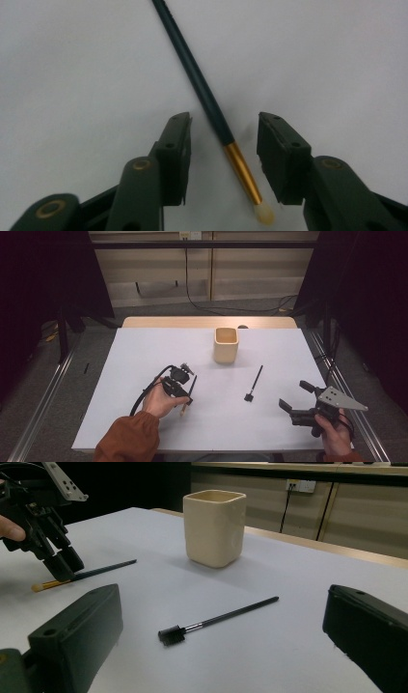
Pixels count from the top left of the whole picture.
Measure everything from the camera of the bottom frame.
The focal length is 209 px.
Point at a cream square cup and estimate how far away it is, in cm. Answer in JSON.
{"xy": [215, 528], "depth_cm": 30.6}
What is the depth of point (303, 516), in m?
1.385
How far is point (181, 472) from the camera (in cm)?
131.2
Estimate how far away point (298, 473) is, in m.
1.250
